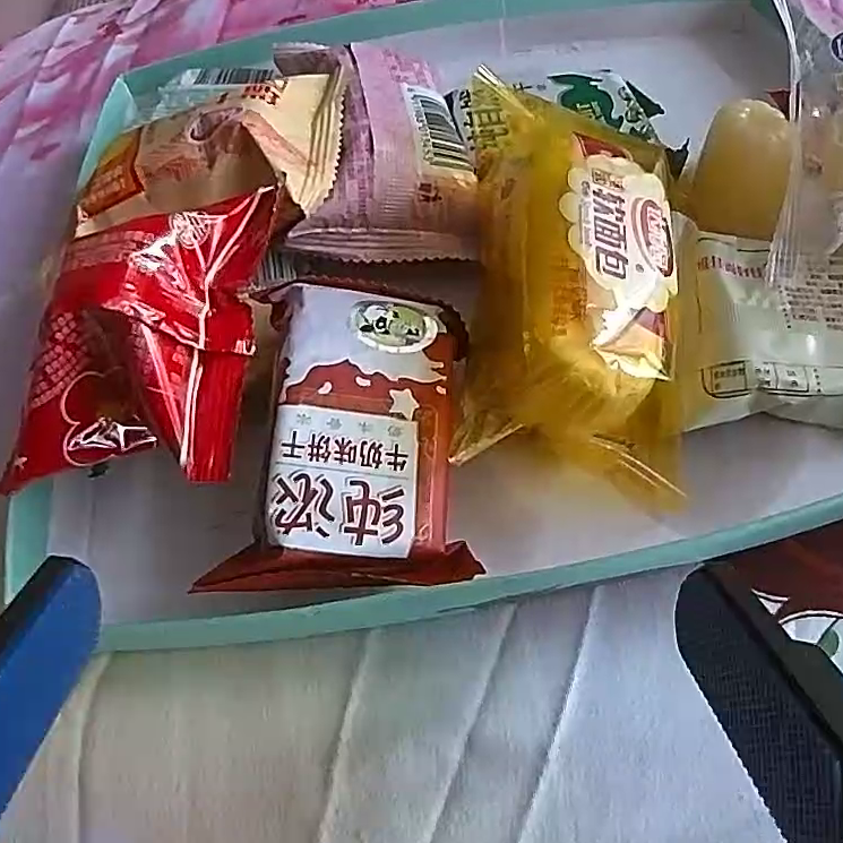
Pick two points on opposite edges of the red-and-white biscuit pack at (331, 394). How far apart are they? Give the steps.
Real size ≈ 7.0 cm
Opposite edges: (328, 282), (338, 587)
Apparent size = sqrt((338 - 328)^2 + (587 - 282)^2) = 305 px
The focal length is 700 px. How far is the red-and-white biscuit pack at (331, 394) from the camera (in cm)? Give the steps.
Distance = focal length * real size / apparent size = 700 * 7.0 / 305 = 16.1 cm
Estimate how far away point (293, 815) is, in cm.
13.3
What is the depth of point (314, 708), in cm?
14.8
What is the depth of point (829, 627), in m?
0.135
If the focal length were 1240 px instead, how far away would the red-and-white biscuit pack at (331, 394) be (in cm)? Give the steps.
Distance = focal length * real size / apparent size = 1240 * 7.0 / 305 = 28.5 cm
